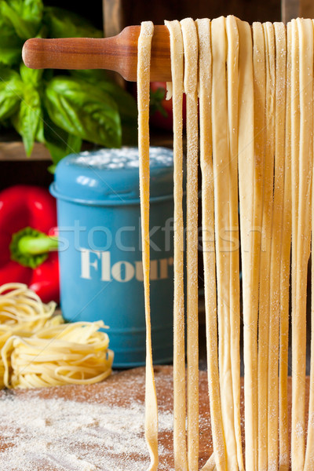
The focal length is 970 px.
The blue flour tin — real length? Use centimetres. Reply in plain English.
15.0 cm, roughly.
width of the basil leaf near (83, 111)? Use centimetres. Reply in plain English.
Around 3.7 cm, I'd say.
how wide would u say the blue flour tin is
Use centimetres. Reply in plain English.
Something like 7.7 cm.
Could you tell me how long the basil leaf near (83, 111) is in the real world? Use centimetres. Reply in plain English.
Estimated 6.4 cm.
What's the biggest dimension of the metal lid? Use centimetres. Reply in plain English.
About 8.2 cm.
distance from camera to the blue flour tin? Use centimetres. Reply in plain English.
Roughly 65.7 cm.
